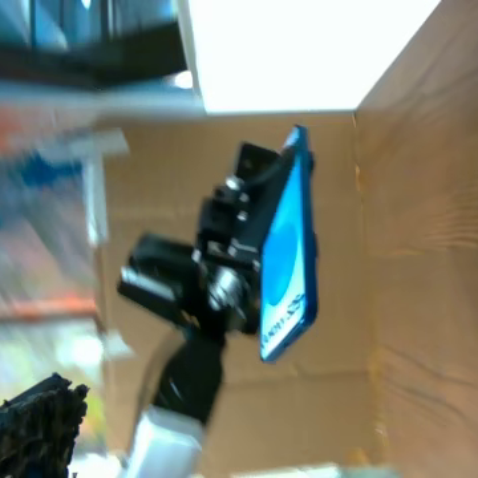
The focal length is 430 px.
1. Does the hand's line of travel pass the phone @ [290, 252] at a distance of 2 centimeters or less?
nope
2. How far forward is the phone @ [290, 252], measured from the fingertips along where the gripper points (cm)? Just the number.
16.1
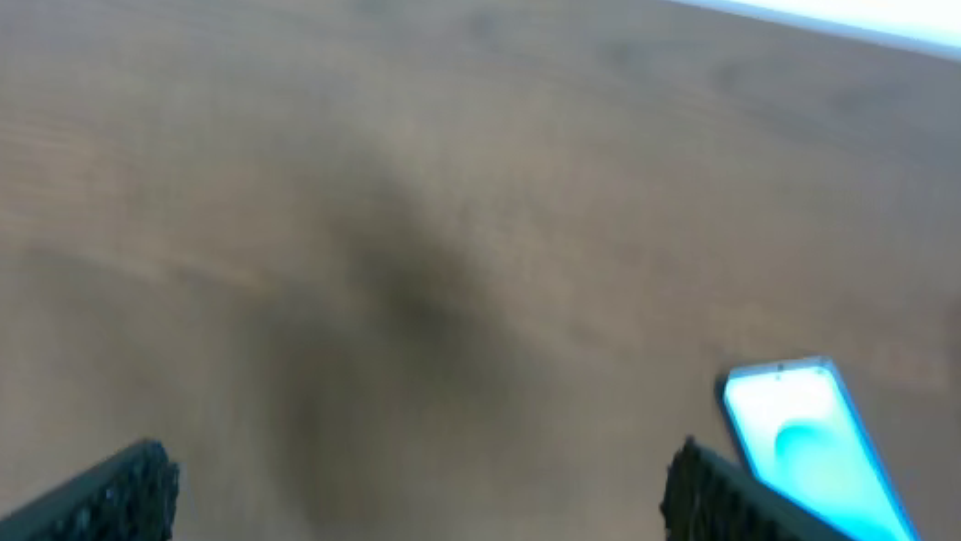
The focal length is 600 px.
3. How far forward is the phone @ [795, 420], measured from the fingertips along where the gripper points (cm)? Just the number.
18.3
